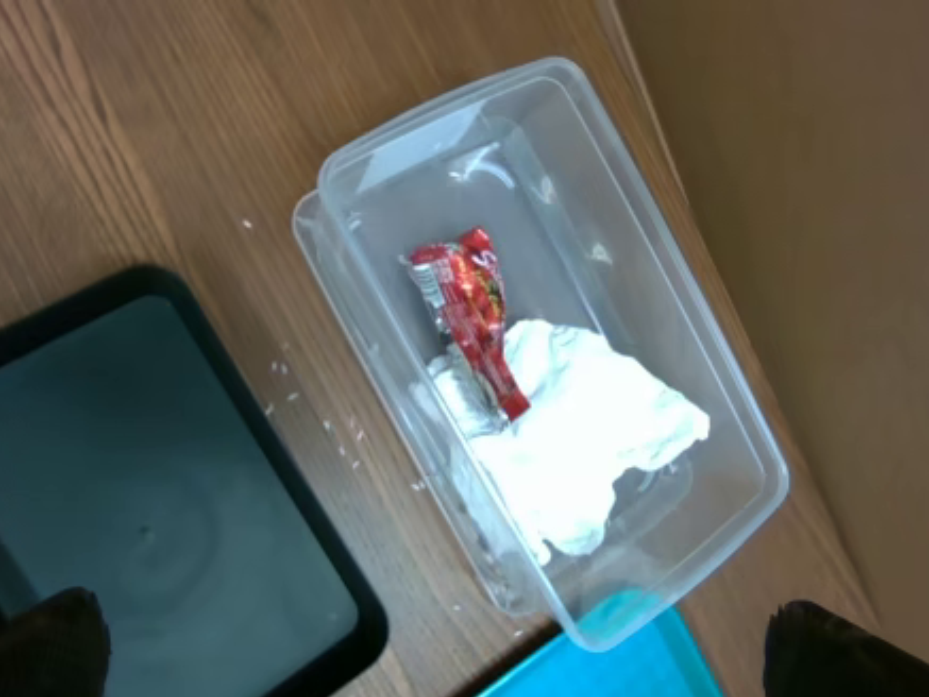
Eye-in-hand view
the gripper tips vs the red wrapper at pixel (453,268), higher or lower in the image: lower
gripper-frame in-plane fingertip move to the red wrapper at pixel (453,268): right 0.008 meters, then down 0.062 meters
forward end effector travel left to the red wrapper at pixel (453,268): 0.381 meters
